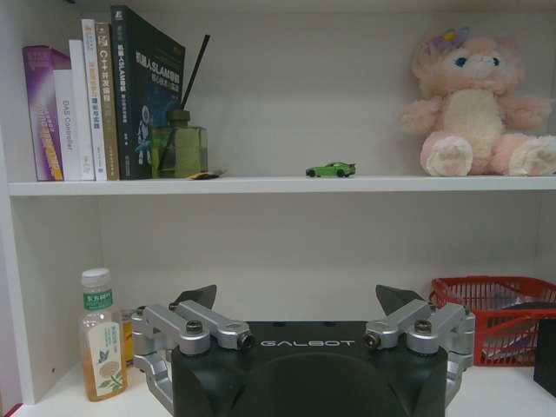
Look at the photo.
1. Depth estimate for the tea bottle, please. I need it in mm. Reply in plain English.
It's roughly 523 mm from the lens.
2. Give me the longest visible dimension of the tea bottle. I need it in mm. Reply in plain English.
Best guess, 208 mm.
